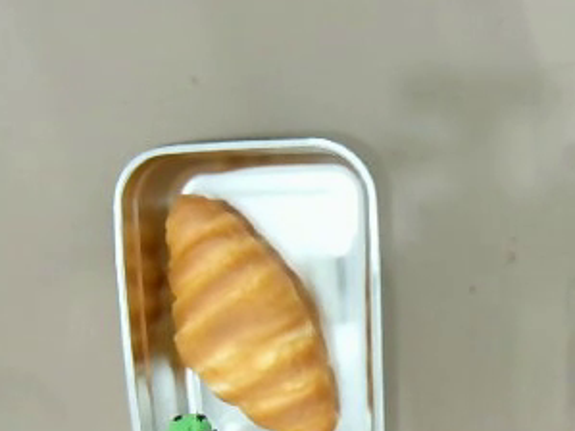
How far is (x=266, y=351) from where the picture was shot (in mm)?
336

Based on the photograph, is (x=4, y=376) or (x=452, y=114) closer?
(x=452, y=114)

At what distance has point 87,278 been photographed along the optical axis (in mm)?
403

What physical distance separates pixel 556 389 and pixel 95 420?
0.274 m

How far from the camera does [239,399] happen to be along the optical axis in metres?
0.348

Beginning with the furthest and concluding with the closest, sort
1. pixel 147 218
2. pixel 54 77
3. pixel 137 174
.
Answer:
pixel 54 77 → pixel 147 218 → pixel 137 174

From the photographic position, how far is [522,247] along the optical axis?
344 millimetres

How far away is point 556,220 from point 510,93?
0.228 feet

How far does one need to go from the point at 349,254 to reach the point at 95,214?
150 millimetres

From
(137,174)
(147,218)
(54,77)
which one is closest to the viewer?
(137,174)

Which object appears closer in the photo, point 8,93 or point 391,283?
point 391,283

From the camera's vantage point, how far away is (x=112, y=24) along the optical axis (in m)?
0.387

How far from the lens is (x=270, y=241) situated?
1.227 ft

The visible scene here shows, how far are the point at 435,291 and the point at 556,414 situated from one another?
9.6 cm

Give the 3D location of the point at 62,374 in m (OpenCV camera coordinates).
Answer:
(-0.142, 0.095, 0.414)

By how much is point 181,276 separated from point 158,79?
0.364 feet

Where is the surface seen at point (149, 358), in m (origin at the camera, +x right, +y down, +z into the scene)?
(-0.073, 0.073, 0.354)

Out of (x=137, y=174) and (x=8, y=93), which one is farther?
(x=8, y=93)

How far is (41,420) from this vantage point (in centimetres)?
42.1

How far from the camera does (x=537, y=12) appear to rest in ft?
1.094

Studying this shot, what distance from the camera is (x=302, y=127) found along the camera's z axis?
14.42 inches

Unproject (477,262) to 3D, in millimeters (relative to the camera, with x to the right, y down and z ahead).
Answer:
(97, 24, 350)

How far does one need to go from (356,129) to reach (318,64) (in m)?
0.040
